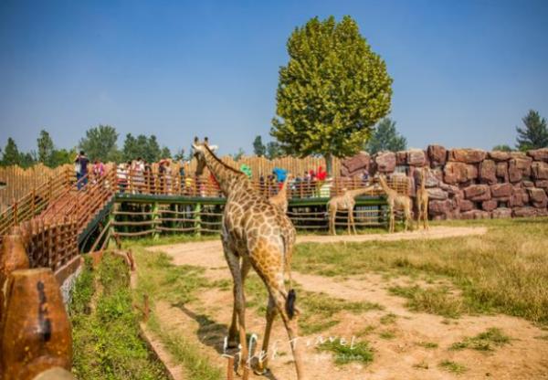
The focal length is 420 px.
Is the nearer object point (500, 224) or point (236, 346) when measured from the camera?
point (236, 346)

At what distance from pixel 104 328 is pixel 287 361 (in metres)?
3.35

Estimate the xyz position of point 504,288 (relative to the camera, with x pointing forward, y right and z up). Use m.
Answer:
(7.69, 4.21, -1.79)

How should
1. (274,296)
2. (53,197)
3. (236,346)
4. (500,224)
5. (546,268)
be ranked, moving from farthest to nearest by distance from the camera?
(500,224) → (53,197) → (546,268) → (236,346) → (274,296)

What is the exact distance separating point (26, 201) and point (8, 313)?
50.2 ft

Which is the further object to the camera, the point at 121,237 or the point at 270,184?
the point at 270,184

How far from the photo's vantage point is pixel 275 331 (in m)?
6.80

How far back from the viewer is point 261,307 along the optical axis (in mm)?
7953

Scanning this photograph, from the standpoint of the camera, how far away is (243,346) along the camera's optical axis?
17.7 ft

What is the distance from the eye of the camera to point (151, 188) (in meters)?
19.5

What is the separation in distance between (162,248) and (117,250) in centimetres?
572

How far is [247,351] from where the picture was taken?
5.40 metres

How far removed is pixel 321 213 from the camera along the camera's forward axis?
23.6m

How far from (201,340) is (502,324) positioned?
15.1 feet

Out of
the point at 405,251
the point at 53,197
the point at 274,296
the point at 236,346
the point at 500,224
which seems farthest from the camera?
the point at 500,224

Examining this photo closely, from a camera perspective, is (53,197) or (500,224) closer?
(53,197)

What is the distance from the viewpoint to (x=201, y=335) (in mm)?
6949

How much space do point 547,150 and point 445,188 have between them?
855 cm

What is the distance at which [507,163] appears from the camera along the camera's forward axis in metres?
30.5

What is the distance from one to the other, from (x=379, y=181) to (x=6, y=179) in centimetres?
2317

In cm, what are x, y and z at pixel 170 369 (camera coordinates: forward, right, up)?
(526, -129, -224)

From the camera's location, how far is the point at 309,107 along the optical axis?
25.6 meters

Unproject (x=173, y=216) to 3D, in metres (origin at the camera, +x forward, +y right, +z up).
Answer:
(22.53, -5.35, -1.39)
